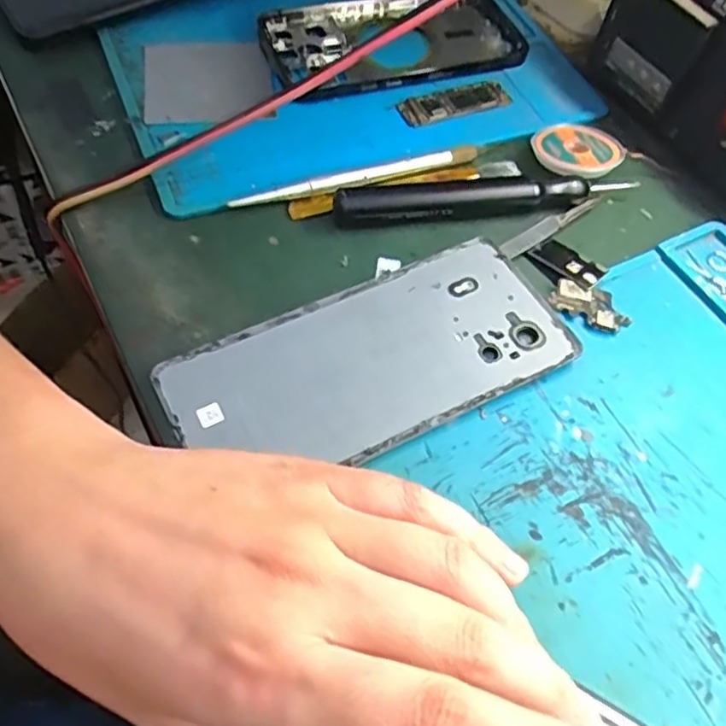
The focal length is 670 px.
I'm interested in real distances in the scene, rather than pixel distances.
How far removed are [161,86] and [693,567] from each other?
0.318 metres

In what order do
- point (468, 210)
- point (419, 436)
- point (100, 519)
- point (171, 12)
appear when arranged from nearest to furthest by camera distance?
point (100, 519), point (419, 436), point (468, 210), point (171, 12)

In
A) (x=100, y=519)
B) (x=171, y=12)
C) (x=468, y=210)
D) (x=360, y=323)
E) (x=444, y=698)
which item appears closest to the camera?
(x=444, y=698)

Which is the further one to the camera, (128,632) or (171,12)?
(171,12)

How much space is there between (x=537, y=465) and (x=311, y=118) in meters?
0.209

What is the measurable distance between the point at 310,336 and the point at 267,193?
0.260 ft

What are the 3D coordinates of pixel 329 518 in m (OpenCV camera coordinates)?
(-0.009, 0.042, 0.181)

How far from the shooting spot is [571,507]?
243mm

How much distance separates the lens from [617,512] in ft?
0.799

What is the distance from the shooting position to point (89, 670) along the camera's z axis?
16.8cm

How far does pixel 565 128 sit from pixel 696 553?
0.217m

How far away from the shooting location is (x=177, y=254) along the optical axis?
294 mm

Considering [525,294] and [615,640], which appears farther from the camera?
[525,294]

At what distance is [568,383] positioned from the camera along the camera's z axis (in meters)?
0.270

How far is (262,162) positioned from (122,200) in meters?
0.069

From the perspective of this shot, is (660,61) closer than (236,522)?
No

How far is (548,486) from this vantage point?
0.247 m

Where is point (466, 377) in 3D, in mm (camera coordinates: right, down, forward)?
(41, 6, 264)

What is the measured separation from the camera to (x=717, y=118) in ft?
1.015

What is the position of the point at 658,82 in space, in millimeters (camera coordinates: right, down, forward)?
(144, -137, 326)

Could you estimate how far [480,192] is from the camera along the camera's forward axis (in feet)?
1.026

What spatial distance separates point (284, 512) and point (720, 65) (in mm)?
276

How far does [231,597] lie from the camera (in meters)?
0.161
